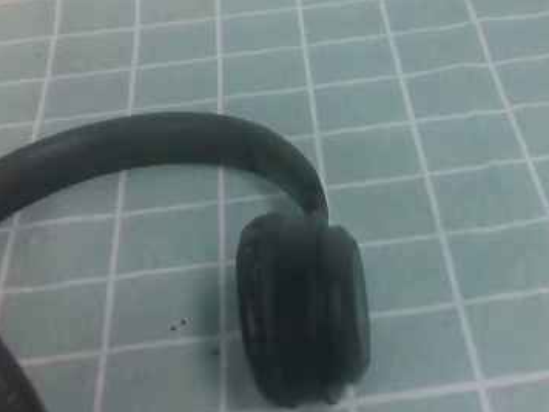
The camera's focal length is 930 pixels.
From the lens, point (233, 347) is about 34.8 centimeters away.
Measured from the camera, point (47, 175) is 42.7 centimeters away.
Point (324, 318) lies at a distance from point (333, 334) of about 0.6 centimeters.
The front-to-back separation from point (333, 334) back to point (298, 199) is 9.5 centimeters.
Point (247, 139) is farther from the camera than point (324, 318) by 11.9 centimeters.
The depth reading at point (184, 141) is 43.1 centimeters.
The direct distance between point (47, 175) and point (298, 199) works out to 11.6 centimeters.
